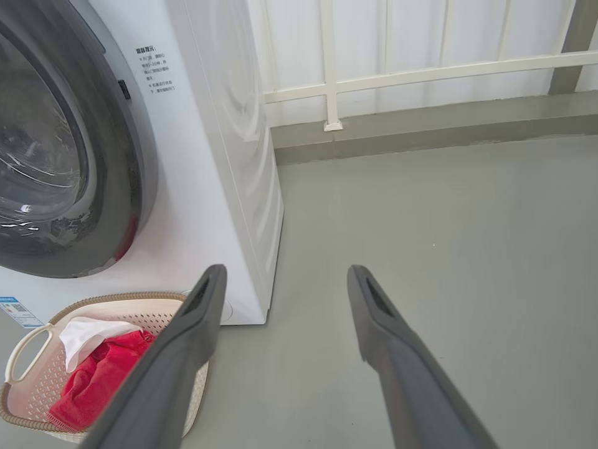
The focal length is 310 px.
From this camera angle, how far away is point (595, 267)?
2.331ft

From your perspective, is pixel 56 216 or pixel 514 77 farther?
pixel 514 77

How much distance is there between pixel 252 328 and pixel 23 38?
0.611 metres

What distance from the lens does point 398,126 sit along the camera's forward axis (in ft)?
4.544

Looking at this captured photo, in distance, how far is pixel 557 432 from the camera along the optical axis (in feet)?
1.467

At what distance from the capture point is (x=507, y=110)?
53.89 inches

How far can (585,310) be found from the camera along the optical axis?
62.2 centimetres

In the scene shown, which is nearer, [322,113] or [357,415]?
[357,415]

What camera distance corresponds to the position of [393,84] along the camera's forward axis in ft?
4.478

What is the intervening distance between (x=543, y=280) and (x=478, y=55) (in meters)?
1.011

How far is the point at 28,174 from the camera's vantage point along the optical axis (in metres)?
0.508

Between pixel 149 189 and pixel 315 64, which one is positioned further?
pixel 315 64

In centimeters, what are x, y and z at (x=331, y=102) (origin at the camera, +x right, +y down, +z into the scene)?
(13.8, -52.9, 138.9)

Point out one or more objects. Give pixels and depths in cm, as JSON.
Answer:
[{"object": "white railing", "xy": [329, 62], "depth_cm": 129.6}]

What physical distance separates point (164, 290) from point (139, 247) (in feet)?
0.373

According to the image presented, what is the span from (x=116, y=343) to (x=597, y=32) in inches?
73.55

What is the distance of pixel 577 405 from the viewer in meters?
0.476

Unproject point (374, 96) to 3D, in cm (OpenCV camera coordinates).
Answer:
(34.7, -59.2, 149.2)
